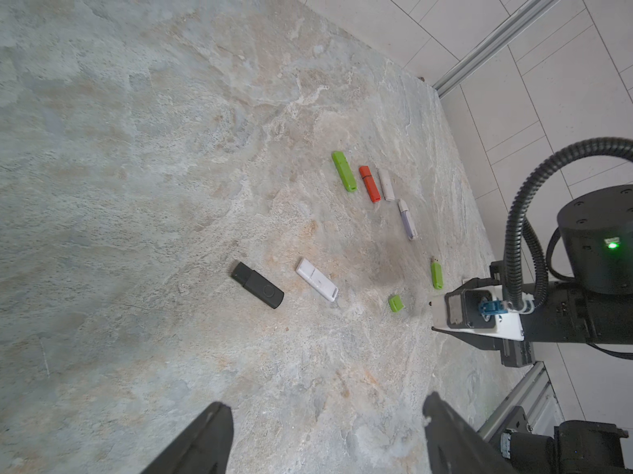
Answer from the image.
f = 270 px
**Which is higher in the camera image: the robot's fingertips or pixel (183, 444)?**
The robot's fingertips.

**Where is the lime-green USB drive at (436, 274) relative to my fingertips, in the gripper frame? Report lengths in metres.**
Right: 0.177 meters, down: 0.146 meters and forward: 0.331 meters.

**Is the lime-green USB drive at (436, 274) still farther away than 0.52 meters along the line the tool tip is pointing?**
No.

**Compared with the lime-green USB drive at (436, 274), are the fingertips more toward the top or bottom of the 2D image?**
Bottom.

